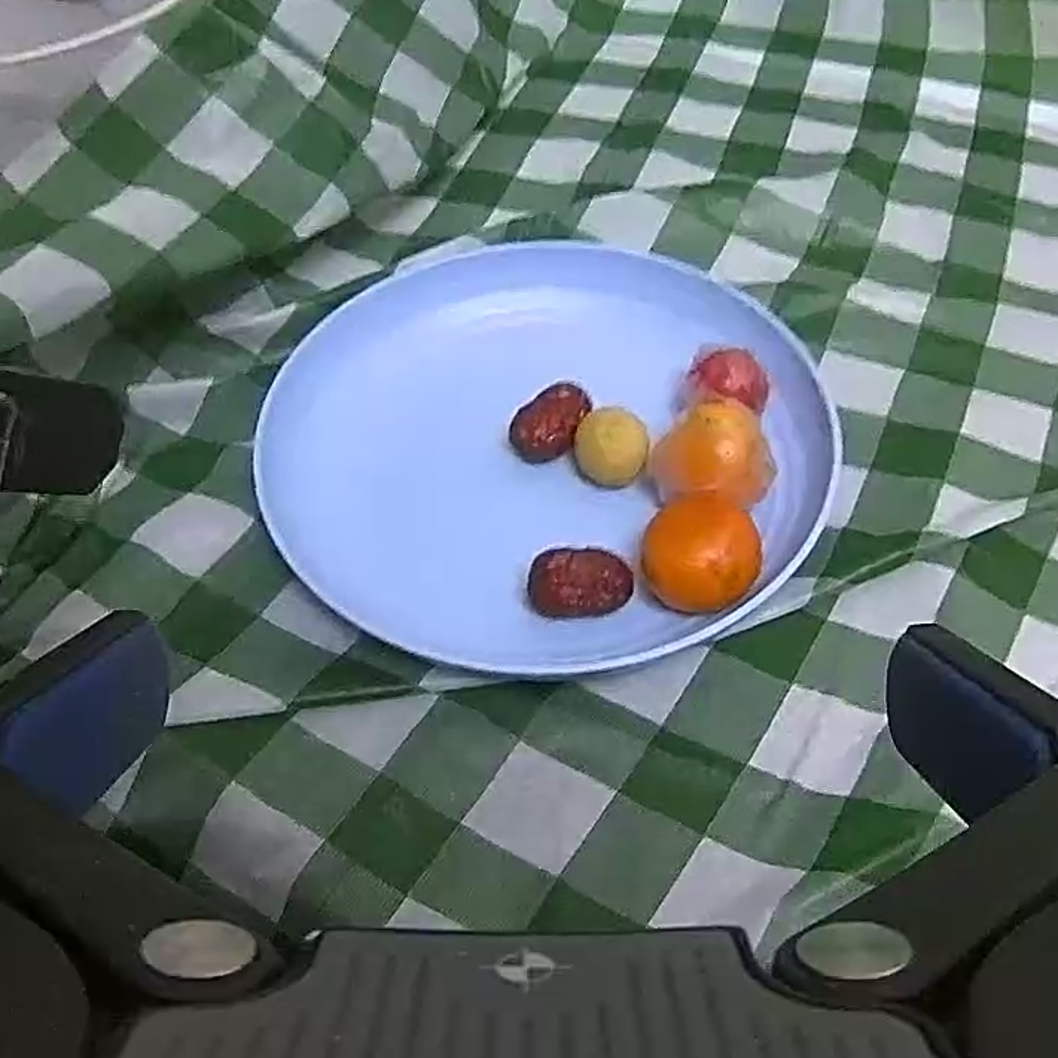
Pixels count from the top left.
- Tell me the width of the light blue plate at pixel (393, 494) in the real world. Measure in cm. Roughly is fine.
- ~20 centimeters
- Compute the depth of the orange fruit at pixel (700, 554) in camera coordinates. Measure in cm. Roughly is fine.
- ~33 centimeters
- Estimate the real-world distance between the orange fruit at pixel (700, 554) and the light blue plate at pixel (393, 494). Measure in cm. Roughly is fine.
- ~11 centimeters
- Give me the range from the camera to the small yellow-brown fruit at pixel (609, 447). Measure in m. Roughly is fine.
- ~0.38 meters
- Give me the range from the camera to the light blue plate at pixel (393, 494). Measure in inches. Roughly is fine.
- ~15 inches
